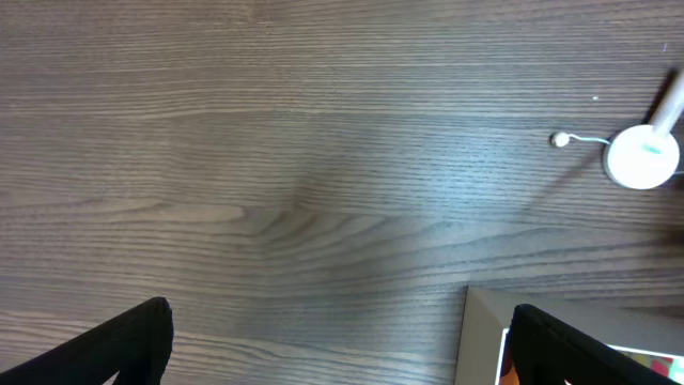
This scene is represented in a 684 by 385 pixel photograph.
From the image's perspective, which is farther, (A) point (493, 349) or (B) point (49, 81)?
(B) point (49, 81)

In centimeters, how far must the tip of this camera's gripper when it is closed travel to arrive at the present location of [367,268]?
21.7

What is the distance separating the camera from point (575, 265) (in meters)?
0.288

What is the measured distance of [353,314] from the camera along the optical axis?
31.0 centimetres

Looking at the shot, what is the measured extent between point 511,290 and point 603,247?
0.082 meters

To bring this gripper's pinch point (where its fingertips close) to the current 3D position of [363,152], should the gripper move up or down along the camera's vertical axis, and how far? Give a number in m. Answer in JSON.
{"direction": "up", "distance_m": 0.070}

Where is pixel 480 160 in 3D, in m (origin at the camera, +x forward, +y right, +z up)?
(0.296, 0.117, 0.028)

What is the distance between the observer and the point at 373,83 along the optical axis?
0.306m

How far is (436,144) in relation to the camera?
30.0cm

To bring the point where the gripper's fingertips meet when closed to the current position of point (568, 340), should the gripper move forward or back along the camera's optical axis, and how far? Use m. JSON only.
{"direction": "back", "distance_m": 0.023}

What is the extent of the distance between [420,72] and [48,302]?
1.393 feet

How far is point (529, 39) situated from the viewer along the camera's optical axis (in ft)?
0.953

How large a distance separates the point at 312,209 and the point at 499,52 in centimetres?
21.0

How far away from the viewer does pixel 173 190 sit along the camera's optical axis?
33.0 centimetres

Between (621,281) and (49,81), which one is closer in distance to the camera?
(621,281)

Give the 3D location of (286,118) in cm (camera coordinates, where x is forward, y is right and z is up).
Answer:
(31.6, -5.2, 6.9)

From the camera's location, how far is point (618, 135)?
0.278 m

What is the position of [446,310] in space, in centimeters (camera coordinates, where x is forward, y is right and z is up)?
(30.1, 8.9, -10.2)

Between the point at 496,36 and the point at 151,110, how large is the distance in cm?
32.2

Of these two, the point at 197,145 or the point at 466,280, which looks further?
the point at 197,145

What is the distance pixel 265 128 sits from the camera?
12.54 inches

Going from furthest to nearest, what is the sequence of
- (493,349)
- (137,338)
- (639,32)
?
(639,32)
(493,349)
(137,338)

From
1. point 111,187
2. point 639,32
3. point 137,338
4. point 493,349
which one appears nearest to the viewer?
point 137,338

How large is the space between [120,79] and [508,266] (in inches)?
15.76

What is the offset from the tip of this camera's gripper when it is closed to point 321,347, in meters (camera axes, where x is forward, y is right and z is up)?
(0.219, -0.019, -0.105)

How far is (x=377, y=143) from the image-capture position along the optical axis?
0.306 meters

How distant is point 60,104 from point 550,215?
1.552 ft
